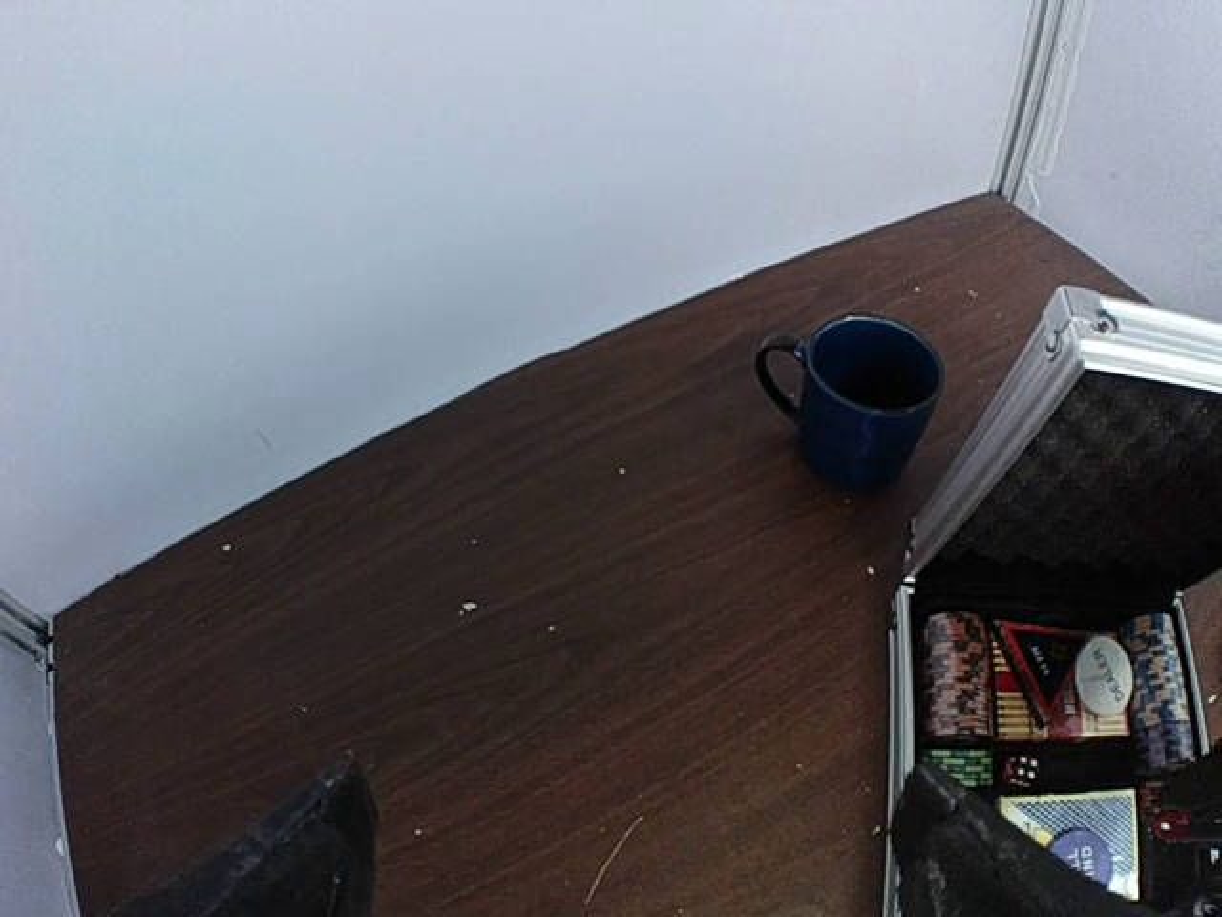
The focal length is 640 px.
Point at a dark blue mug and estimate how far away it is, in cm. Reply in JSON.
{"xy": [871, 373], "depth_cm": 41.6}
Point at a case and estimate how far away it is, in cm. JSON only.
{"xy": [1072, 516], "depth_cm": 27.2}
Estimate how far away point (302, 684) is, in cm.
35.8
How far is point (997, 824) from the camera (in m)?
0.068
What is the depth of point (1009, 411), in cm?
21.4
